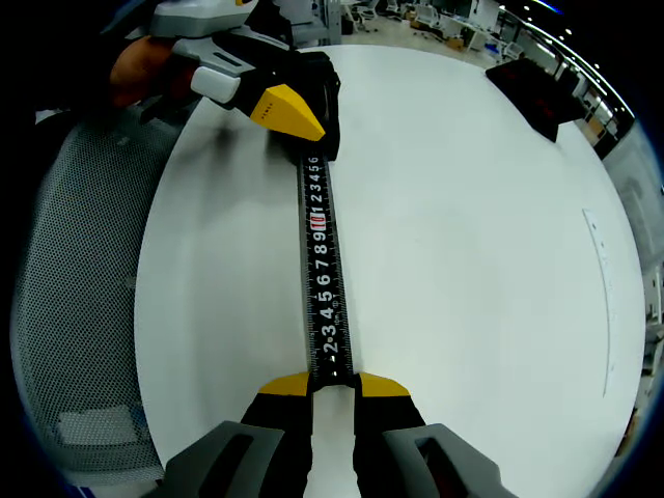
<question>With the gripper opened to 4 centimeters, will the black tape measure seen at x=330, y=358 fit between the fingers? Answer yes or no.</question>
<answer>yes</answer>
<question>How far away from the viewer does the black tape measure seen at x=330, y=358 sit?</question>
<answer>10.9 centimeters</answer>
